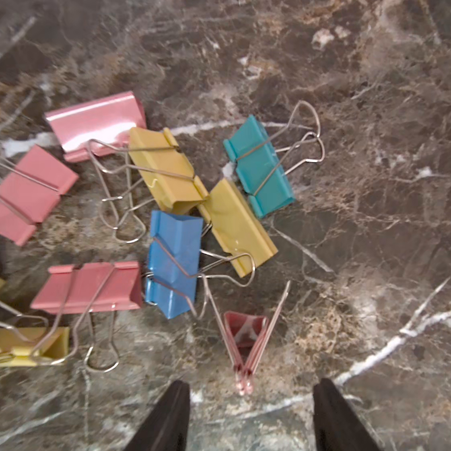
Which direction, left or right from the camera's perspective, does the yellow clip at 241,235 travel if someone pushes it directly away from the pink binder clip at 101,119?
a. right
b. left
a
Sorting the pink binder clip at 101,119 and the yellow clip at 241,235 by pixel row counted from the top, smallest first, which ends up first in the list: the yellow clip at 241,235 or the pink binder clip at 101,119?
a. the pink binder clip
b. the yellow clip
a
If this photo were mirrored by mistake, on which side of the yellow clip at 241,235 would the pink binder clip at 101,119 appear, left or right?
a. right
b. left
a
